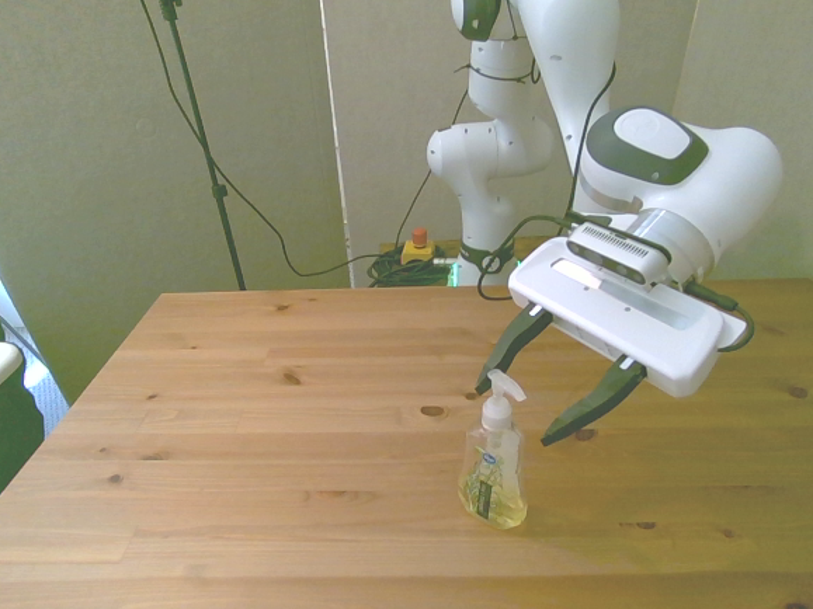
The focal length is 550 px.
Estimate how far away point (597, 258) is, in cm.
51.4
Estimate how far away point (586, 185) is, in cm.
55.6
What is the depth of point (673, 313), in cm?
45.8
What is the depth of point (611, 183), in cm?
52.4
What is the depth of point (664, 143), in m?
0.496
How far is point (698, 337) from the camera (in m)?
0.434
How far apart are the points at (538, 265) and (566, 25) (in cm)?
28.8
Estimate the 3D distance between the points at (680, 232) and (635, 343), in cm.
10.8
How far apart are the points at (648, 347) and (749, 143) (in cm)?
22.1
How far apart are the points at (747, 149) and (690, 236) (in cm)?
10.6
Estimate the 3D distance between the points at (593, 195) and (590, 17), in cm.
21.6
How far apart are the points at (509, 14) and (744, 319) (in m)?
0.545
